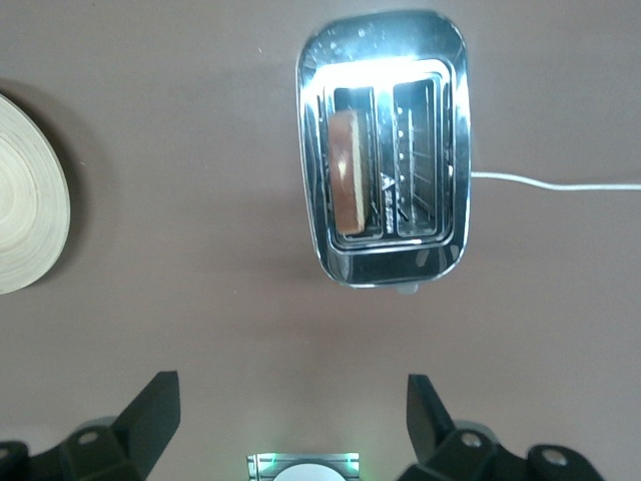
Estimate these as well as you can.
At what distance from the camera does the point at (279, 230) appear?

0.56 m.

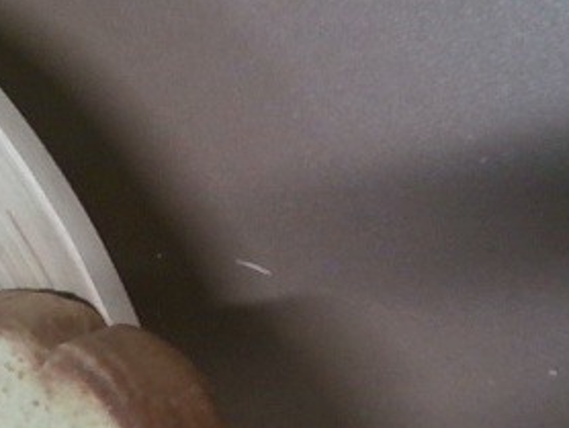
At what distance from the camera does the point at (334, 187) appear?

0.18 m.

